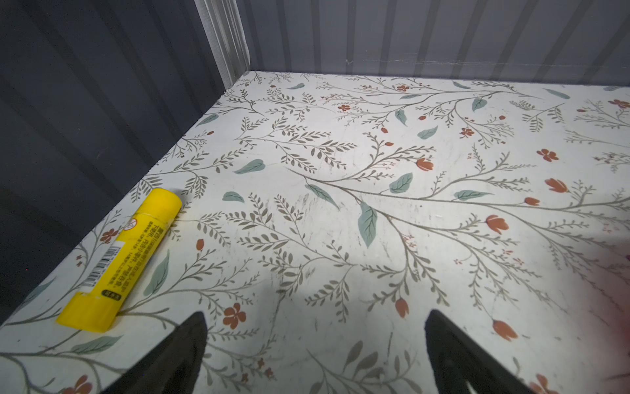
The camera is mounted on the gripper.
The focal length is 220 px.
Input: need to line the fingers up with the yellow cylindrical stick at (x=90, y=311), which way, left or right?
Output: left
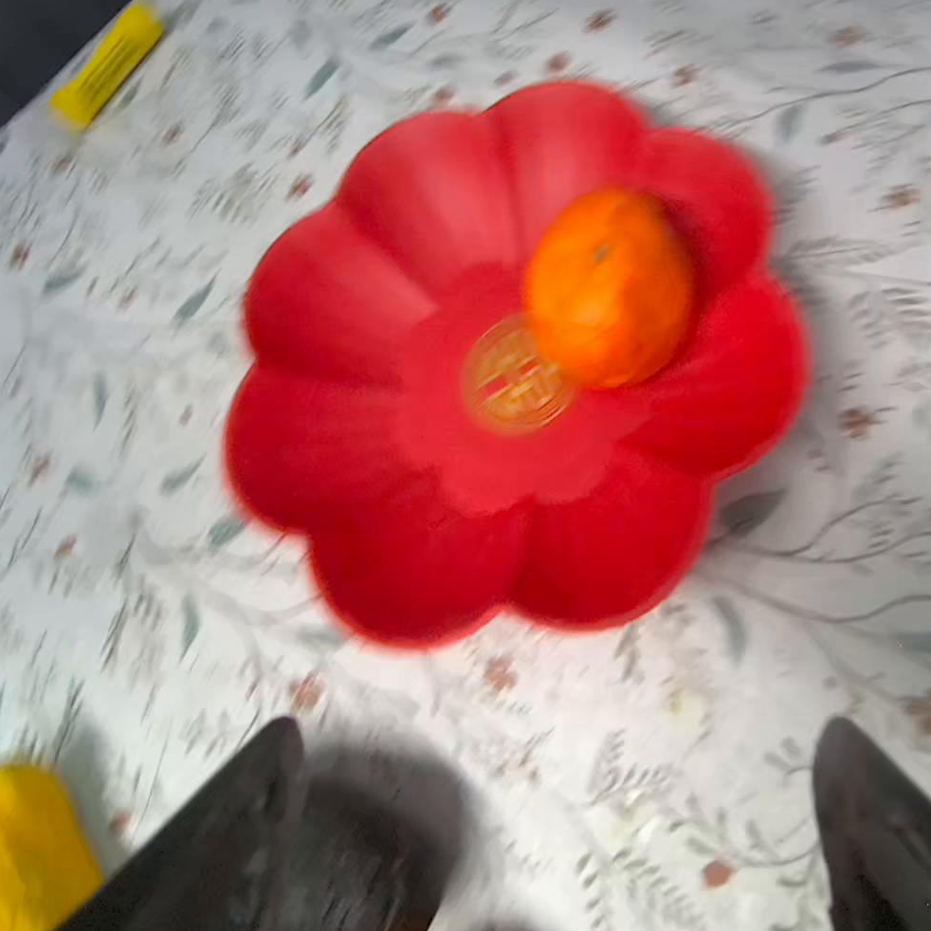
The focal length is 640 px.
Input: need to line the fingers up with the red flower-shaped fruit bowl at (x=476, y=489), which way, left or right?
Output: left
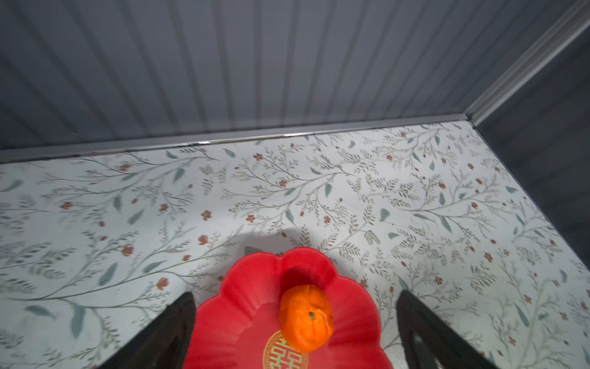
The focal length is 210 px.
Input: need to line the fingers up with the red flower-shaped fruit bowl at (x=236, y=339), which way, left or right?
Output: left
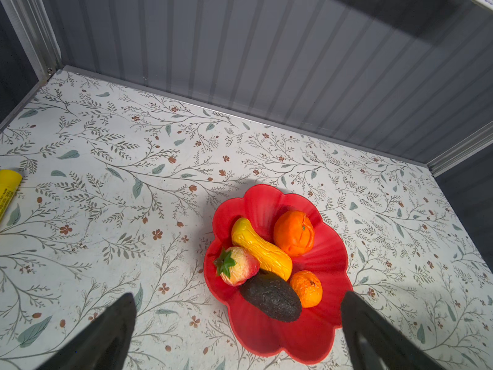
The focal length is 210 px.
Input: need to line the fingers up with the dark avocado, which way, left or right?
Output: right
